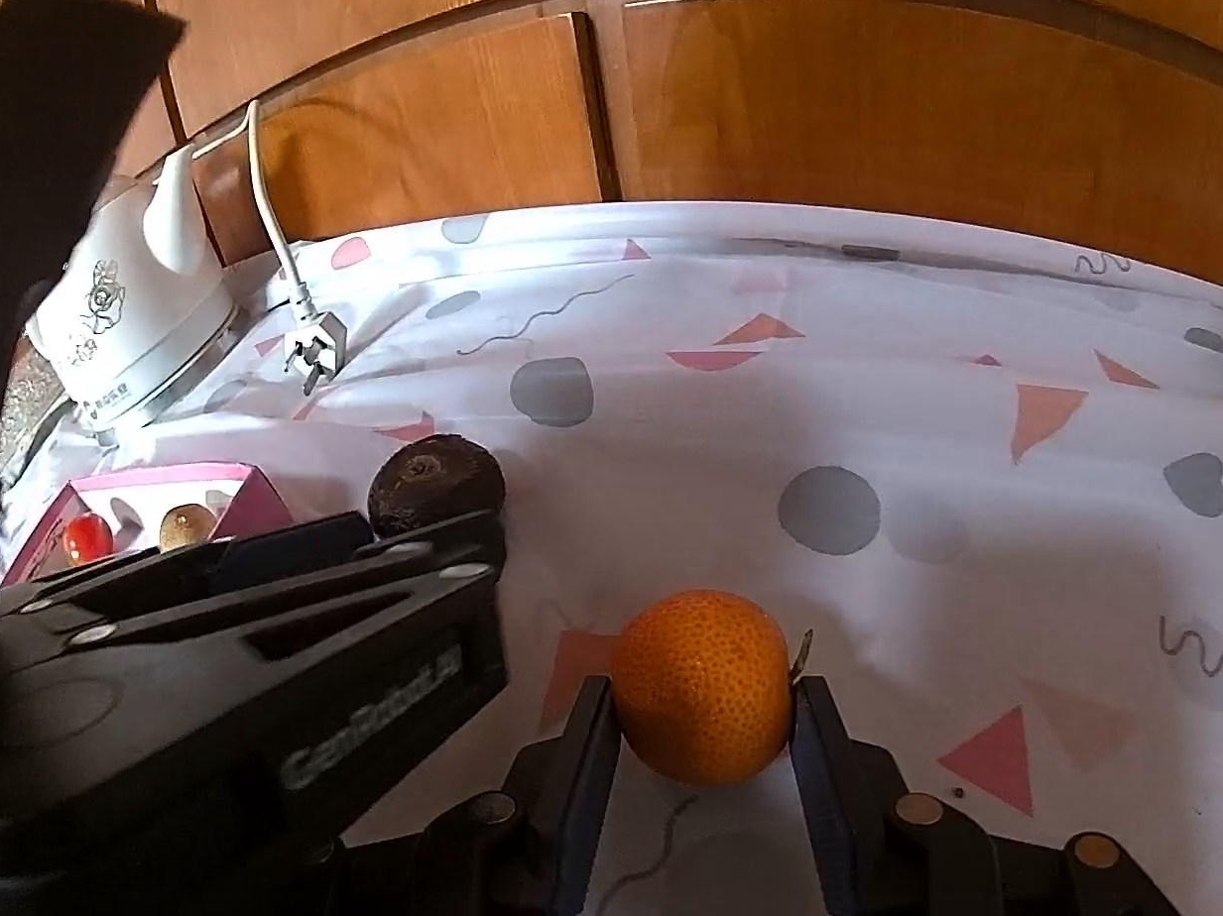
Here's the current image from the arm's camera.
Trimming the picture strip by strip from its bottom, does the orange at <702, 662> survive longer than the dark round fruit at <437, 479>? no
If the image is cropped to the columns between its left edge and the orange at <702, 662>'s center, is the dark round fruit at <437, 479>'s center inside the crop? yes
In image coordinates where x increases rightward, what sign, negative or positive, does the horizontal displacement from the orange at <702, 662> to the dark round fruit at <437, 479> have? negative
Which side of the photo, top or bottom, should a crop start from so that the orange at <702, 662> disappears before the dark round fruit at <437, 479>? bottom
